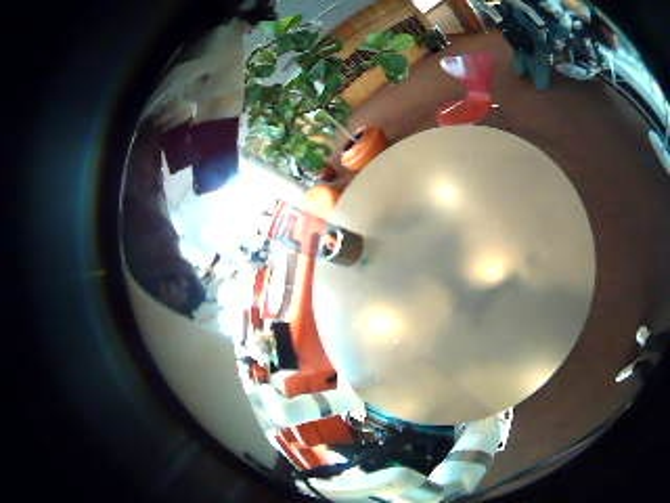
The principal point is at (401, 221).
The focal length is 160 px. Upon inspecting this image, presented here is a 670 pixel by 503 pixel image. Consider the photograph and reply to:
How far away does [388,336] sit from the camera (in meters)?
0.33

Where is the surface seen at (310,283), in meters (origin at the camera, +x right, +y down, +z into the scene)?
(-0.633, 0.432, 0.943)

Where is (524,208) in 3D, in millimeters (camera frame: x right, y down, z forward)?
(240, -25, 260)

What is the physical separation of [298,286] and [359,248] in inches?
33.99

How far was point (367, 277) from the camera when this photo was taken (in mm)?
436

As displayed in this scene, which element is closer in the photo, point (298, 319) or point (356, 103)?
point (298, 319)

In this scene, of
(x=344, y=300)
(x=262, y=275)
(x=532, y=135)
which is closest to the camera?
(x=344, y=300)

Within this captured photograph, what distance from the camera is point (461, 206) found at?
13.66 inches

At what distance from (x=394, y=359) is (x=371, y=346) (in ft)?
0.25

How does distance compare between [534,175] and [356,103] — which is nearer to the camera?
[534,175]

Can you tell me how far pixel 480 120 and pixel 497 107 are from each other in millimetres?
718

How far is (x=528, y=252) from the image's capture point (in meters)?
0.23

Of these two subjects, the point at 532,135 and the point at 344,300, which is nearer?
the point at 344,300

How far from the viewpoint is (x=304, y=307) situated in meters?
0.86

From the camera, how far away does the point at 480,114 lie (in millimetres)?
886

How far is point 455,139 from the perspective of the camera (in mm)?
436

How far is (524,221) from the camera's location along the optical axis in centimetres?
25.3

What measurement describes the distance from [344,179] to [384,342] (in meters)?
2.57

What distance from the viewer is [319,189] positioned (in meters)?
2.04

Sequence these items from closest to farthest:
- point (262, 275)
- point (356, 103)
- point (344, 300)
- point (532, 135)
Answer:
point (344, 300) → point (532, 135) → point (262, 275) → point (356, 103)

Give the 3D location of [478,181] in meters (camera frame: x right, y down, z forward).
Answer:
(0.179, -0.095, 0.343)

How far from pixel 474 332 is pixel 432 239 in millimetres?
213

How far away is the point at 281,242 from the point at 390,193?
35.3 centimetres
